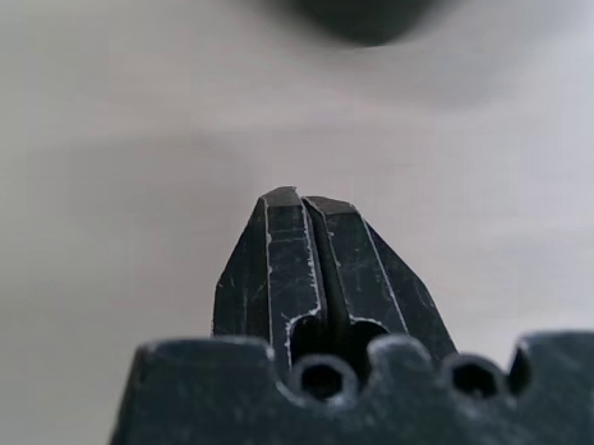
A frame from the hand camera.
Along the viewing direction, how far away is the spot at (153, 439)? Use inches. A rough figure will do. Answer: 2
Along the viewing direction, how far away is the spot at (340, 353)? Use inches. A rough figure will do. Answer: 3
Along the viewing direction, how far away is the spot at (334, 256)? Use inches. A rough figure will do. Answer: 3
